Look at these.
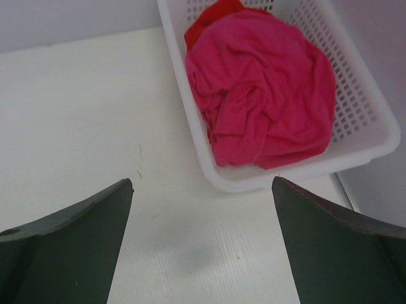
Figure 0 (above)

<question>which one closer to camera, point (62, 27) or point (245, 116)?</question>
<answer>point (245, 116)</answer>
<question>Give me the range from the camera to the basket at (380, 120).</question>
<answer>approx. 32.9 cm</answer>
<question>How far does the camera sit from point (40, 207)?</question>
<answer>approx. 35.1 cm</answer>
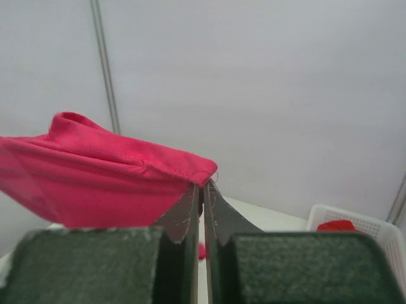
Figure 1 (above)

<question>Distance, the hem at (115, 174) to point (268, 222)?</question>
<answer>approx. 89.0 cm</answer>
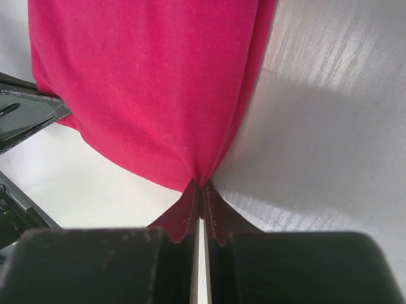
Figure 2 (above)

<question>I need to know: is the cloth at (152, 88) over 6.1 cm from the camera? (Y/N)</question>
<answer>Y</answer>
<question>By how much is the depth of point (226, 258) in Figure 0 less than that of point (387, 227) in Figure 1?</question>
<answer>45.4 cm</answer>
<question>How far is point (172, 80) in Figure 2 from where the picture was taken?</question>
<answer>approx. 13.0 cm</answer>
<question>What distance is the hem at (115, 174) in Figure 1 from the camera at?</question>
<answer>approx. 15.8 cm</answer>
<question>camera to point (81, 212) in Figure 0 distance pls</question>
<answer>approx. 9.3 cm</answer>
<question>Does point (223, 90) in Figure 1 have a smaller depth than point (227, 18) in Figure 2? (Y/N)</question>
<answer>N</answer>
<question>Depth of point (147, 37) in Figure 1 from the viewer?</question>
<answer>approx. 96.7 cm</answer>
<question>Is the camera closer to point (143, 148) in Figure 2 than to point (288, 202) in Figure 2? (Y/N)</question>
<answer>N</answer>
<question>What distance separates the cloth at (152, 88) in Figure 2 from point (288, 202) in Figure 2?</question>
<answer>approx. 9.5 cm</answer>
